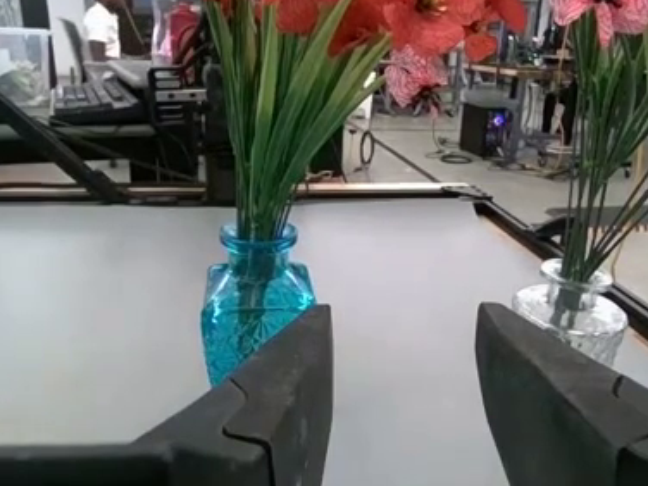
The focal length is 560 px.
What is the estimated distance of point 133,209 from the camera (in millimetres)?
757

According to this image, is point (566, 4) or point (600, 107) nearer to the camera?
point (566, 4)

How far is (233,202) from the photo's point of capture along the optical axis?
0.772m

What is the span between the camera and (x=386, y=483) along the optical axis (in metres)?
0.312

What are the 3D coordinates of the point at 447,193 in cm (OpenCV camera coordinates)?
(19.1, -7.6, 85.3)

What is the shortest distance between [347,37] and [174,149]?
2.833 feet

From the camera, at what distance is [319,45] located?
23.6 cm

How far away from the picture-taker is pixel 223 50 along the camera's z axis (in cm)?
28.1

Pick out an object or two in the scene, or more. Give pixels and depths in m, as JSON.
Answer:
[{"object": "blue vase", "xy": [255, 317], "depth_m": 0.325}]

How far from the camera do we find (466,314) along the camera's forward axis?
501 millimetres

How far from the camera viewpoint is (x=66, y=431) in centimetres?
34.7

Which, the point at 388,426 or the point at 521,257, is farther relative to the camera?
the point at 521,257

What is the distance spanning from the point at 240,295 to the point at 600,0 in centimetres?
23.2

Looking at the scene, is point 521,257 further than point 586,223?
Yes

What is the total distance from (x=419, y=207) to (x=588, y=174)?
1.660 ft

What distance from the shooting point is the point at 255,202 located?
1.018 ft

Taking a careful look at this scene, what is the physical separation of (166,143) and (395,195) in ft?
1.520

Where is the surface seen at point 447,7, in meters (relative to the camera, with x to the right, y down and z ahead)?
(0.041, -0.079, 0.184)
